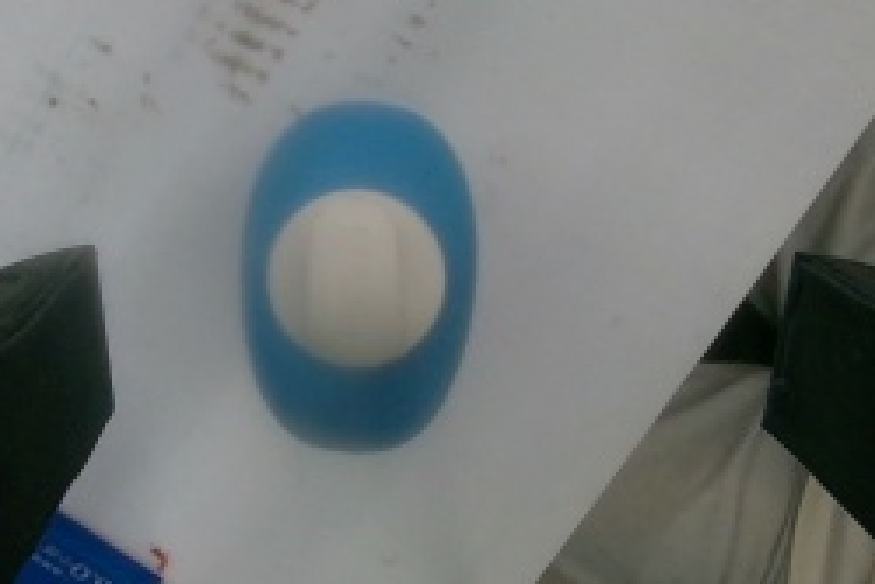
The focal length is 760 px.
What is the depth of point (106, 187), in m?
0.325
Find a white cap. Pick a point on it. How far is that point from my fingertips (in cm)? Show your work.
Where the fingertips would meet: at (426, 278), depth ~ 11.4 cm
White cap: at (355, 278), depth ~ 13.1 cm
Forward = object depth - fingertip depth = 13.1 - 11.4 = 1.7 cm
Right of the fingertips ~ -1.1 cm
Down from the fingertips ~ 0.1 cm
Straight-line distance = sqrt(forward**2 + right**2 + down**2) = sqrt(1.7**2 + (-1.1)**2 + 0.1**2) = 2.0 cm
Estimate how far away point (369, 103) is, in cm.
32.0
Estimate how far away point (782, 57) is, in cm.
31.9
